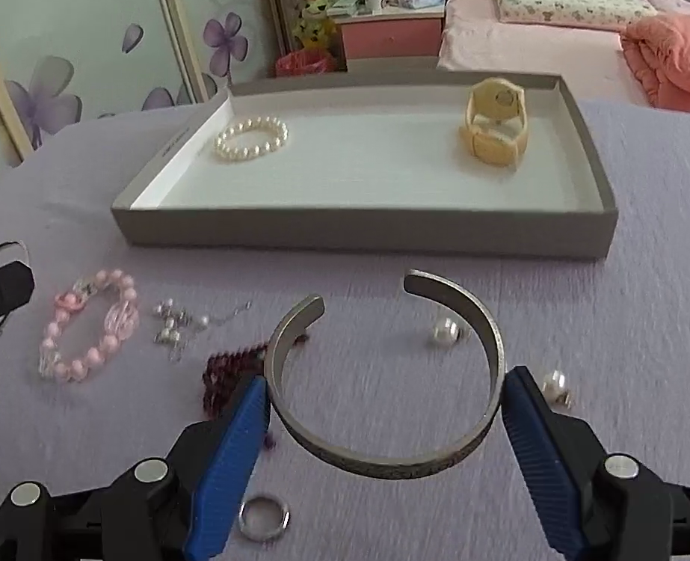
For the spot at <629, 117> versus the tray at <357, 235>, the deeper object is the spot at <629, 117>.
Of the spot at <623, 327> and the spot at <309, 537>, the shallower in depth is the spot at <309, 537>.
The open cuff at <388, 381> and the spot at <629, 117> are 34 centimetres apart.
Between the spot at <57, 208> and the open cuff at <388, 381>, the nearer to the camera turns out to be the open cuff at <388, 381>.
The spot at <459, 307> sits 14 centimetres from the camera.
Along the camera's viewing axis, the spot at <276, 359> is 13 centimetres out.
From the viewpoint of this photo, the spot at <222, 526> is 7 centimetres away.
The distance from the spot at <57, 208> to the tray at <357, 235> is 33 centimetres.
